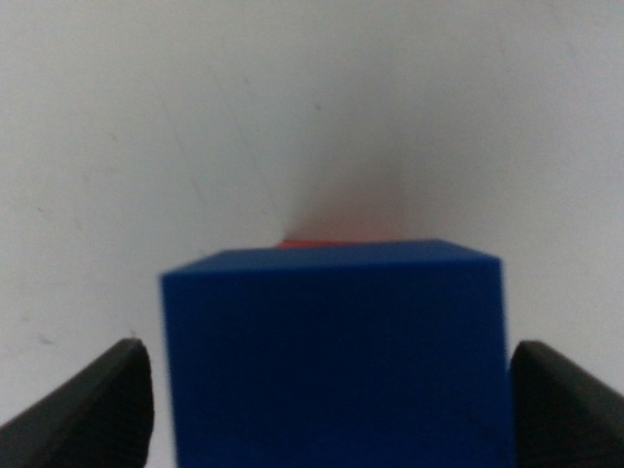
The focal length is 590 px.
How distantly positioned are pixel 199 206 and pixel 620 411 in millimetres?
167

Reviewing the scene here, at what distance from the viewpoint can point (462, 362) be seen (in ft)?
0.399

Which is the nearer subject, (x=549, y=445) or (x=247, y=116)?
(x=549, y=445)

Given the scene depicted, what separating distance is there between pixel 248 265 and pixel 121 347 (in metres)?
0.032

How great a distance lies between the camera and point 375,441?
11.9 cm

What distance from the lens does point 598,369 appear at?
0.229 meters

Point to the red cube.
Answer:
(325,243)

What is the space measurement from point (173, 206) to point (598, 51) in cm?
17.2

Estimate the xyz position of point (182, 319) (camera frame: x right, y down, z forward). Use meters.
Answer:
(-0.027, 0.018, 0.120)

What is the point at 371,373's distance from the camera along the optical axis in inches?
4.69

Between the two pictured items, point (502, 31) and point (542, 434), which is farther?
point (502, 31)

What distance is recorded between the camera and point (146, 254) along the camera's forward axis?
0.227 m

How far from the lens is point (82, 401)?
9.2 centimetres

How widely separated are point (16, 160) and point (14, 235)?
0.029m

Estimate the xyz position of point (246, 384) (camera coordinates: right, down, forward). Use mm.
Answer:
(-13, 31, 119)

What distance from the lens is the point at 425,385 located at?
0.393 ft

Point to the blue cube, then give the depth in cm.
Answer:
[338, 351], 11.9 cm

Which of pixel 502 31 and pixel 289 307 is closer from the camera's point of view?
pixel 289 307

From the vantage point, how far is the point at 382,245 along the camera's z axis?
19.4 centimetres
